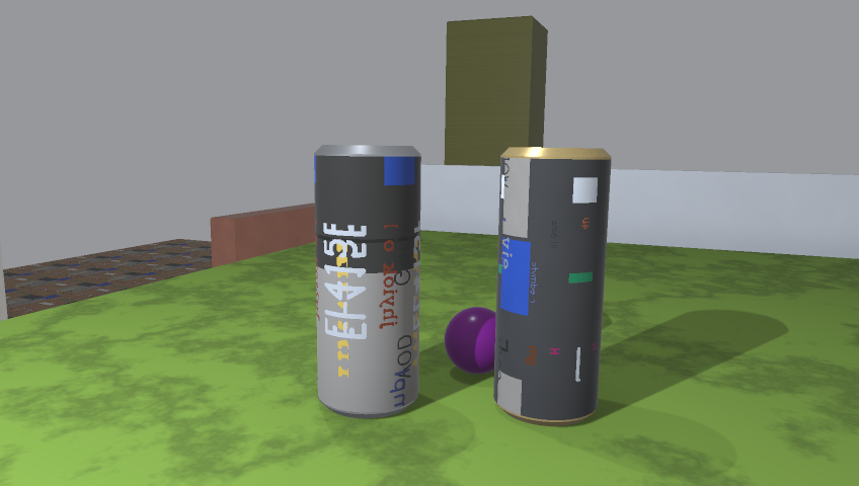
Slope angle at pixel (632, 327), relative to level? 0°
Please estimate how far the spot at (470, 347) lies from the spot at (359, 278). 0.091 m
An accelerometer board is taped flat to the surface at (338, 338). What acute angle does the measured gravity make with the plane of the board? 0°
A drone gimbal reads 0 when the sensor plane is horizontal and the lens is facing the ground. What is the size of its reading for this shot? 81°
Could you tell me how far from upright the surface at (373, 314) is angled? 0°
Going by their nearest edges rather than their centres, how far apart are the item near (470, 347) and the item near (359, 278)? 0.028 m
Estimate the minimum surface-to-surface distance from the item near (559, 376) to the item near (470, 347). 0.012 m
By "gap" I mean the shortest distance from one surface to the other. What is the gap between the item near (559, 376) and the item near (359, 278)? 0.039 m
